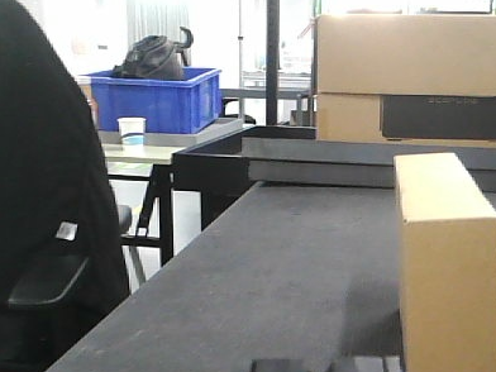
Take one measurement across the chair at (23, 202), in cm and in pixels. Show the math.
Actual span ~ 62.2 cm
Edges: (23, 6), (23, 365)
Span in the image = 365 - 6 = 359 px
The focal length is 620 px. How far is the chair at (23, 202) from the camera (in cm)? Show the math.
Distance from the camera = focal length * actual span / span in the image = 620 * 62.2 / 359 = 107.4 cm
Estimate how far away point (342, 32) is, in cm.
106.0
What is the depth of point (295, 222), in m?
0.902
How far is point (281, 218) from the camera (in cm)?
92.8
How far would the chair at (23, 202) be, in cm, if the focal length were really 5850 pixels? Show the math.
Distance from the camera = focal length * actual span / span in the image = 5850 * 62.2 / 359 = 1013.6 cm
